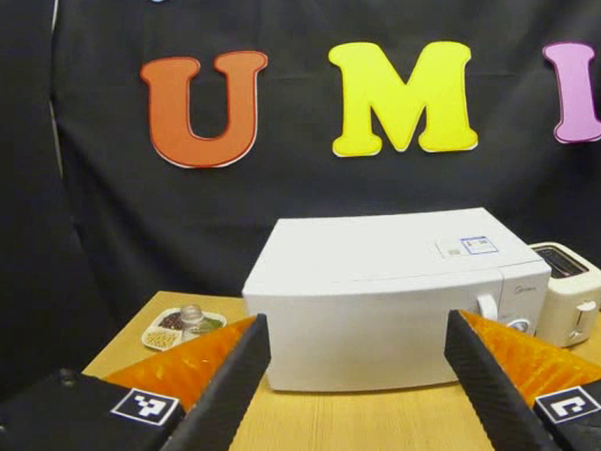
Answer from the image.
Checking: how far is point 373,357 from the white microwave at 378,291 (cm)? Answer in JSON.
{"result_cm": 13.0}

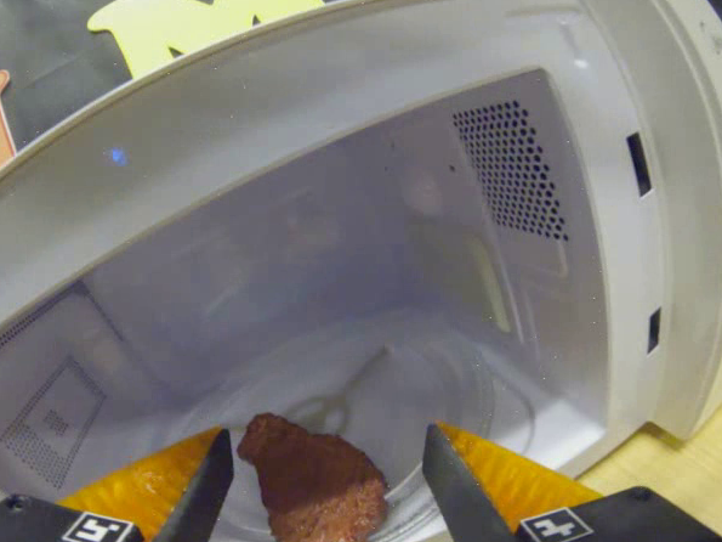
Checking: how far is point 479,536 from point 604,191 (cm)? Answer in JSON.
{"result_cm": 12.3}

